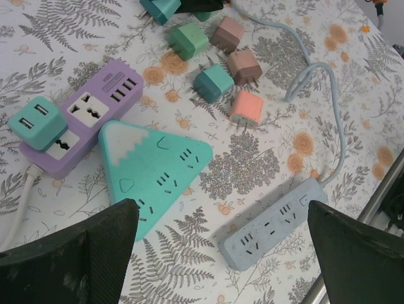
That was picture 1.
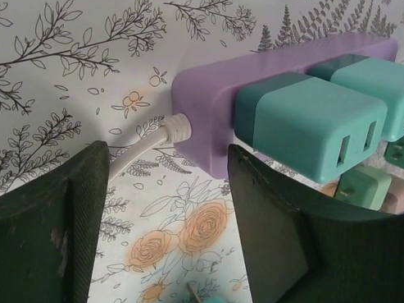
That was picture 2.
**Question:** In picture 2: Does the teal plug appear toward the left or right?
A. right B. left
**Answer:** A

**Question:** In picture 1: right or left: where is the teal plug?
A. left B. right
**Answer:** A

